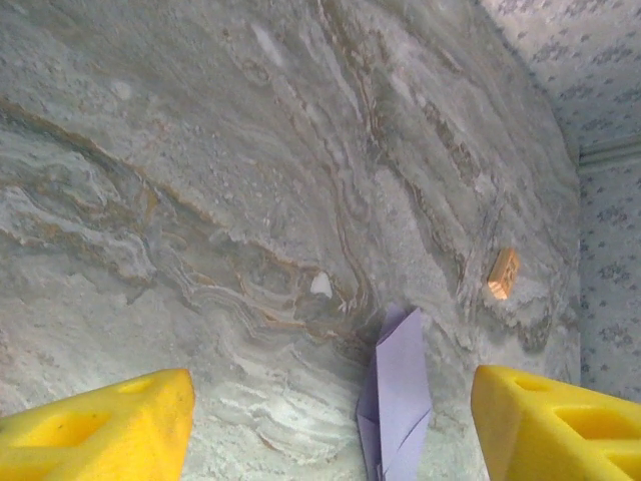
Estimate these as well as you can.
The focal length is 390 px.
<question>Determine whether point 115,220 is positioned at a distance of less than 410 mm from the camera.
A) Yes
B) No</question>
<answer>A</answer>
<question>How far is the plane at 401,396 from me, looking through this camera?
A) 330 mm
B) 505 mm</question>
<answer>A</answer>
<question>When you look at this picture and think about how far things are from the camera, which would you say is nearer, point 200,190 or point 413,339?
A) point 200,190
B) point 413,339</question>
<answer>A</answer>
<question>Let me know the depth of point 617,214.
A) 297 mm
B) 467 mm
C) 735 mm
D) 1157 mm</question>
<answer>C</answer>
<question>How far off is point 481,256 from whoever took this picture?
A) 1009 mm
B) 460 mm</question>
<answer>B</answer>
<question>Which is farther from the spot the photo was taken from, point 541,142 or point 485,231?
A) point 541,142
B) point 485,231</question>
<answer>A</answer>
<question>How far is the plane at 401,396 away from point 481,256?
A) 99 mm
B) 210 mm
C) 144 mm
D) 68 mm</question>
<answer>B</answer>
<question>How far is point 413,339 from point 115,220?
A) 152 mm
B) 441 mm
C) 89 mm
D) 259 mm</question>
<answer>D</answer>
